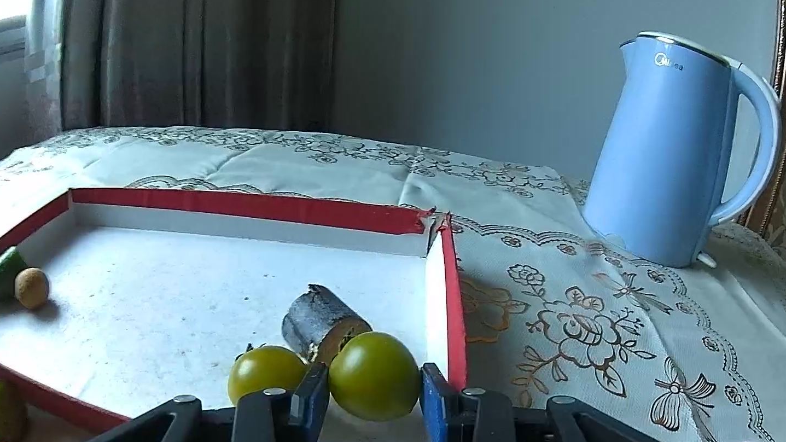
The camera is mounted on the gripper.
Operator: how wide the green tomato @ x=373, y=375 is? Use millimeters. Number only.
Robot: 30
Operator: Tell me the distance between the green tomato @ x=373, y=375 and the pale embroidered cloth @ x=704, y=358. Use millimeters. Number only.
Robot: 255
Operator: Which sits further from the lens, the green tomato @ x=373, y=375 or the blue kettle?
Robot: blue kettle
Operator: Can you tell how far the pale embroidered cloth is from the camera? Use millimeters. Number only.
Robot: 217
